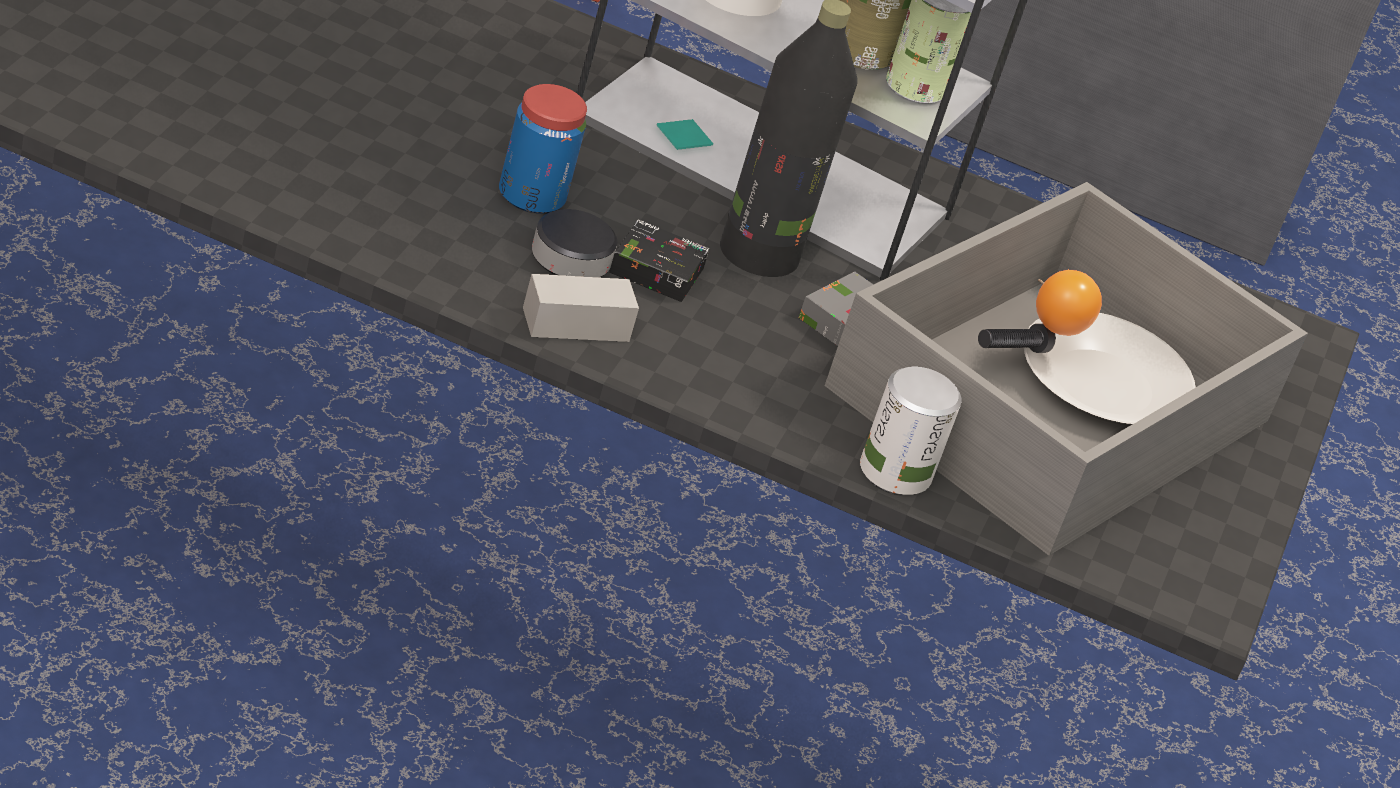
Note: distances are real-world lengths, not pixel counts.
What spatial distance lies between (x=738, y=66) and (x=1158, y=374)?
1.96 m

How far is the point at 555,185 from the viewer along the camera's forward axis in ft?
10.63

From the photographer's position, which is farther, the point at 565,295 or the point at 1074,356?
the point at 1074,356

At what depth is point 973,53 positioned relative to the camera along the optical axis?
5020 millimetres

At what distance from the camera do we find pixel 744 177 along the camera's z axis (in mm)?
3234

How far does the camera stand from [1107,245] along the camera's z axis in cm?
334.4

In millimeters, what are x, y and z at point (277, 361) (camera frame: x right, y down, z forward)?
(-578, -45, 4234)

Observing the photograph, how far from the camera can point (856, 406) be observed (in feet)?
10.26

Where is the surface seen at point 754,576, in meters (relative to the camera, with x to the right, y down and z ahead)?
(0.073, 0.243, 4.123)

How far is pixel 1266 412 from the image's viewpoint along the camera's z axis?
10.733ft

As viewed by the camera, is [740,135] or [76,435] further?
[76,435]

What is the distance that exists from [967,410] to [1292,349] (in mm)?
404

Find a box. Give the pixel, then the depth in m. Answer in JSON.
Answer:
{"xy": [659, 260], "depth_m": 3.201}

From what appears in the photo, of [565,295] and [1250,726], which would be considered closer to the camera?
[565,295]

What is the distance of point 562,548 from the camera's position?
407.3cm

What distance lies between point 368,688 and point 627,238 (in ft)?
2.74

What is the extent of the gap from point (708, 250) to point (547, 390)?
3.683 ft

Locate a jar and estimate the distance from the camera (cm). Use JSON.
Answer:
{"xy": [543, 148], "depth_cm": 320.6}

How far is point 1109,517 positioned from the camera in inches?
121.62
